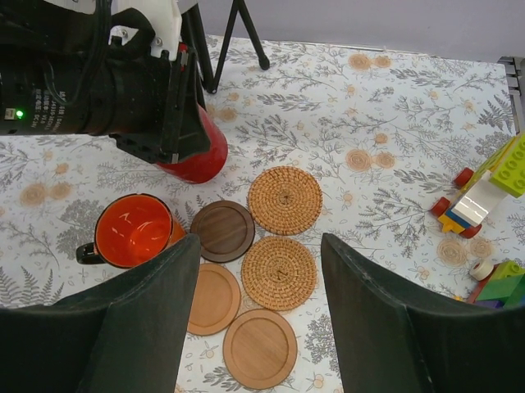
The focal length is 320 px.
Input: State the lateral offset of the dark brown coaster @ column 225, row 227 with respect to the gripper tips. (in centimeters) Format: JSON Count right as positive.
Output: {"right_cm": -5.2}
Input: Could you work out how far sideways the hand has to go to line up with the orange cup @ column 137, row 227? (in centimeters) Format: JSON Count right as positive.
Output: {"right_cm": -16.4}
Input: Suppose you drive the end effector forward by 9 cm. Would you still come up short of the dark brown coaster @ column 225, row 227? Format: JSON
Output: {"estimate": true}
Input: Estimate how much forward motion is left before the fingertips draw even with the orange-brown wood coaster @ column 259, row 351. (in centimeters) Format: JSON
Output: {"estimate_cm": 2.7}
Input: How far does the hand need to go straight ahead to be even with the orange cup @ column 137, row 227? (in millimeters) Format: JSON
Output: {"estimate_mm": 163}
